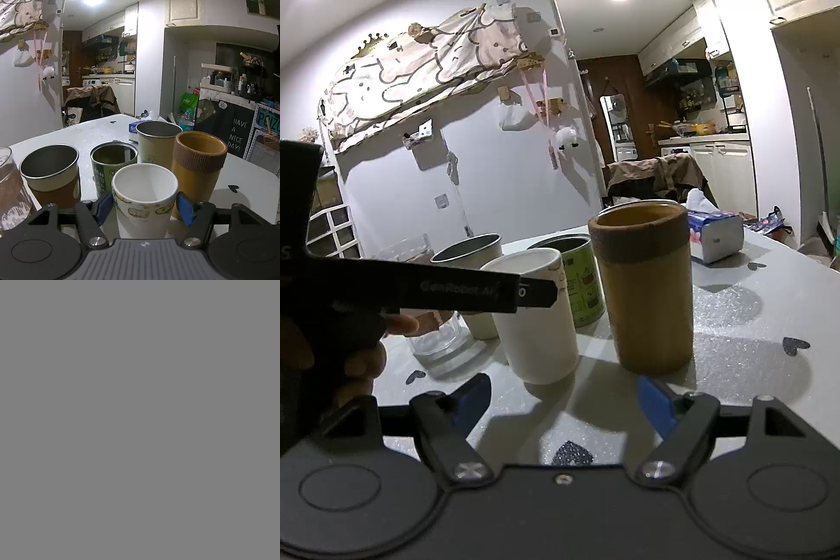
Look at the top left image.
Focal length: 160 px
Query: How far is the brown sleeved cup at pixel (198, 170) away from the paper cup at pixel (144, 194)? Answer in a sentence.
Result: The direct distance between the brown sleeved cup at pixel (198, 170) and the paper cup at pixel (144, 194) works out to 2.6 inches.
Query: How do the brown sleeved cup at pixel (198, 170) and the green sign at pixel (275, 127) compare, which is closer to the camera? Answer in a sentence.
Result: Between the brown sleeved cup at pixel (198, 170) and the green sign at pixel (275, 127), the one more in the foreground is the brown sleeved cup.
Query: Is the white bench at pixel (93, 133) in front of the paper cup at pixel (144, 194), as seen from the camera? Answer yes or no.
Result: No
